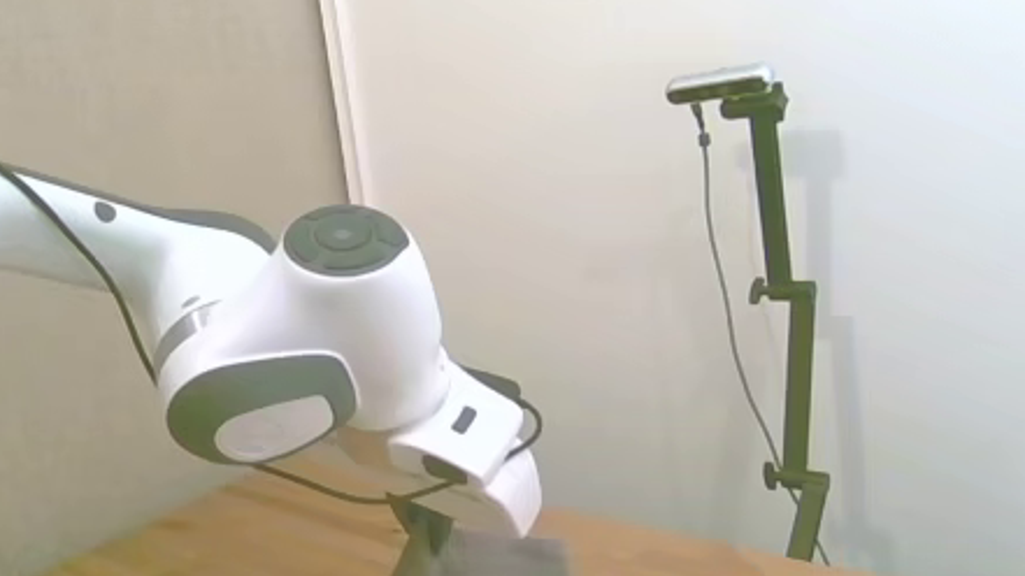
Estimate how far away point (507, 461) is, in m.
0.615
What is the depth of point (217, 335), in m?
0.518
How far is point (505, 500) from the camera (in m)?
0.609
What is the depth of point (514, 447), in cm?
62.2
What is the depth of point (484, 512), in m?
0.646
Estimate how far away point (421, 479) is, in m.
0.657
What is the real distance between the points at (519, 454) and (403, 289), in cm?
16.6
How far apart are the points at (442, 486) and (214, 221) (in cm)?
24.1
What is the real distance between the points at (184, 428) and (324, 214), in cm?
14.7
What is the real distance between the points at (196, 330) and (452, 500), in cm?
23.2
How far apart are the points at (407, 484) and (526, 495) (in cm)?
9.4
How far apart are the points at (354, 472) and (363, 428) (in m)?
0.123
